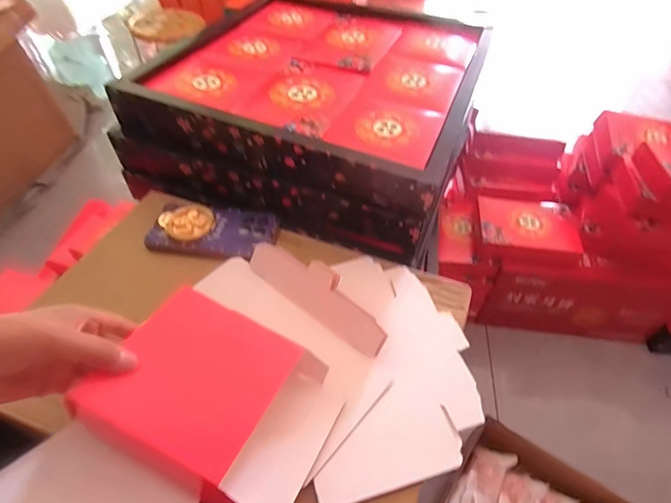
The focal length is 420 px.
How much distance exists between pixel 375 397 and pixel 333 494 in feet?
0.291

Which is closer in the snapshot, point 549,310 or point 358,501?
point 358,501

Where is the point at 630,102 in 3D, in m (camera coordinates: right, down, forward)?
(1.385, -0.697, 1.879)

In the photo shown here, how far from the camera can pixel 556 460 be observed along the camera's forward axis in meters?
0.652

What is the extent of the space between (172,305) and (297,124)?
0.886 feet

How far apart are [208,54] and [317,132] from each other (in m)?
0.260

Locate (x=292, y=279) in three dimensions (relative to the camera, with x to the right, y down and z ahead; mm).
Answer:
(-45, 31, 450)

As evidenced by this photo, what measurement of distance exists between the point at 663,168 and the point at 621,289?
260mm

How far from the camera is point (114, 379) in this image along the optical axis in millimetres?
323

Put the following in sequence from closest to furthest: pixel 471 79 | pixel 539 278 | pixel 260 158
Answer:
pixel 260 158 → pixel 471 79 → pixel 539 278

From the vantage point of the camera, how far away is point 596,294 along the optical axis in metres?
0.813

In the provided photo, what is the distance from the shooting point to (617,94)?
6.434 ft

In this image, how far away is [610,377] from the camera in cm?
89.8

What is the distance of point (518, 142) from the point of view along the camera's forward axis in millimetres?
892

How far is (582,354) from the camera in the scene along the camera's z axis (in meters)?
0.917

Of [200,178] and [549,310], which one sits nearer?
[200,178]

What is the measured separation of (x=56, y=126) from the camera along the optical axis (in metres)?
1.343

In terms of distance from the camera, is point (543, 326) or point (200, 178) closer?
point (200, 178)

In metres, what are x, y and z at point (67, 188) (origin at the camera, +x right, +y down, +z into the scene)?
(-0.756, -0.177, 1.252)

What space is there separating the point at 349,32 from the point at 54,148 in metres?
1.079

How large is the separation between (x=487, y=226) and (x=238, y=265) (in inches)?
20.06

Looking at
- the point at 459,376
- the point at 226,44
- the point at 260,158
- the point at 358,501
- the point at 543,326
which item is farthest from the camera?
the point at 543,326

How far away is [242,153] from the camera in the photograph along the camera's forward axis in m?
0.523
